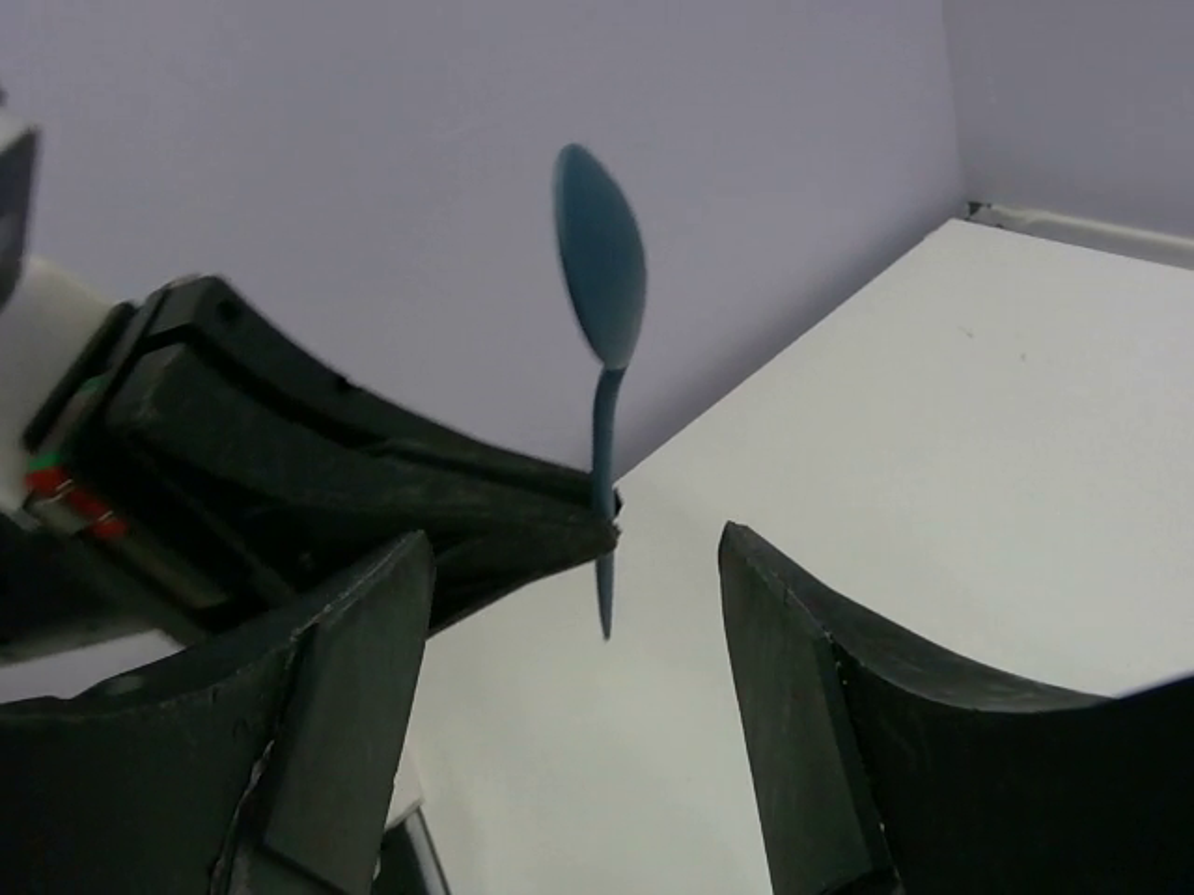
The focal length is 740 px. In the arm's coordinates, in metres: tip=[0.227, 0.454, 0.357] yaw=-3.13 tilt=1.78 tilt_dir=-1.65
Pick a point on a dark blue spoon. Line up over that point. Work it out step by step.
Dark blue spoon: at (603, 260)
Going straight down, the gripper lands: below the image
Gap right in the image ≈ 0.024 m
Gap up in the image ≈ 0.030 m
Image right, in the arm's axes = (cos(yaw), sin(yaw)) = (cos(-3.13), sin(-3.13)) = (-1.000, -0.012)
Image up, in the arm's axes = (-sin(yaw), cos(yaw)) = (0.012, -1.000)
Move = gap right × image right + gap up × image up = 0.024 × (-1.000, -0.012) + 0.030 × (0.012, -1.000) = (-0.024, -0.030) m
Target = tip + move = (0.227, 0.454) + (-0.024, -0.030) = (0.203, 0.424) m
Distance to move = √((-0.024)² + (-0.030)²) = 0.038 m
Lined up before moving (within 0.02 m)? 0.038 ≥ 0.02, so no
